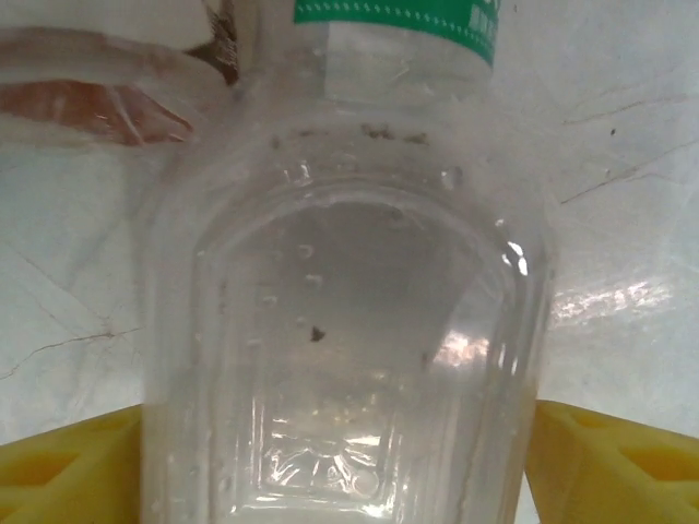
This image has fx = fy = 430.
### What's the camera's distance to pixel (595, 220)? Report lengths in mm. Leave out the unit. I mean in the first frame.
103

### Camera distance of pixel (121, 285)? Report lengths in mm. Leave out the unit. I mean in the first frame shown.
118

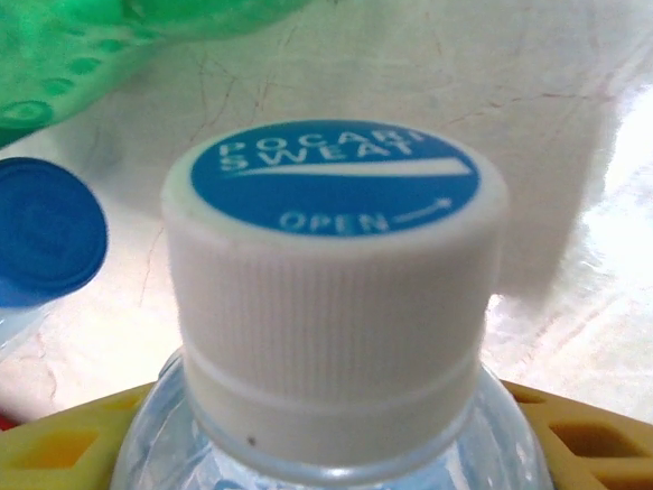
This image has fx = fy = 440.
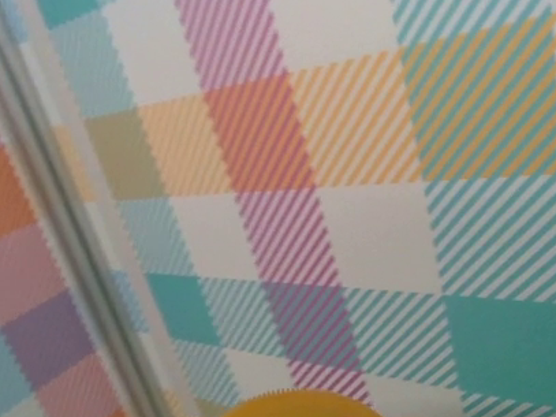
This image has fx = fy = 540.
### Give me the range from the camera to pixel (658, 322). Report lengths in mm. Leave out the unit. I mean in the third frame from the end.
108

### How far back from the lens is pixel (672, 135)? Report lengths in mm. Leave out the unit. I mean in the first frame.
97

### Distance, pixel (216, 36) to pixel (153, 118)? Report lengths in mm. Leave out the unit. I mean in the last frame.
113

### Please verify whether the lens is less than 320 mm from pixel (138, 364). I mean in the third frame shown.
no

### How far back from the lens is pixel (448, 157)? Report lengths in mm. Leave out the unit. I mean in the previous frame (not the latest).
72

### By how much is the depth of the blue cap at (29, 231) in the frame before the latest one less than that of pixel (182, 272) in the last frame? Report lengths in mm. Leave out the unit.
472

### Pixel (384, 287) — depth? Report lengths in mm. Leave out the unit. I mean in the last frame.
415

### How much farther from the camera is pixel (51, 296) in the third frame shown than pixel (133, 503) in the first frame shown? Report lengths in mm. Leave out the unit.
545

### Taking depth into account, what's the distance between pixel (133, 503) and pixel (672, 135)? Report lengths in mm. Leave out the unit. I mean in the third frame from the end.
136

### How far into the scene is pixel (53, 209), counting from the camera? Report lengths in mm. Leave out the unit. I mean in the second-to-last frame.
95

